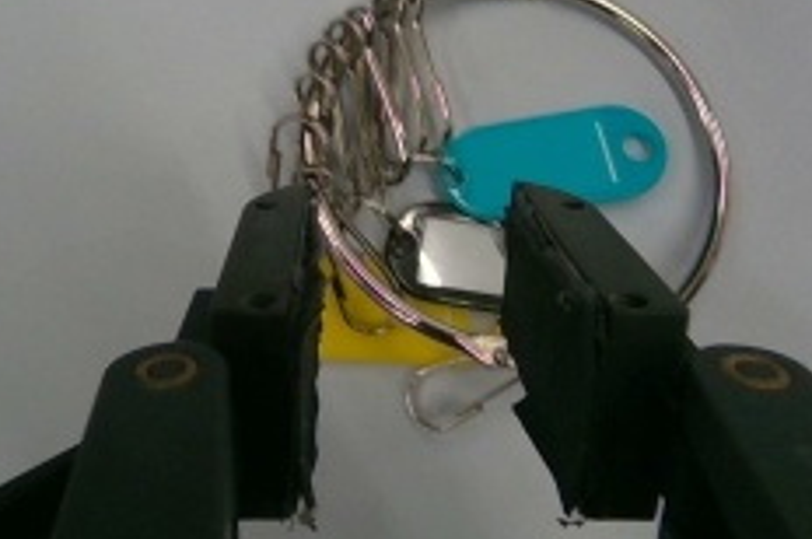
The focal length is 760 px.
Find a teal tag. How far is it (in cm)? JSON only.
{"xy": [589, 152], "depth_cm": 16.3}
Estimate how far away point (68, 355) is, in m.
0.173
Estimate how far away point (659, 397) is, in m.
0.073
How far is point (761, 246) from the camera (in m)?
0.161
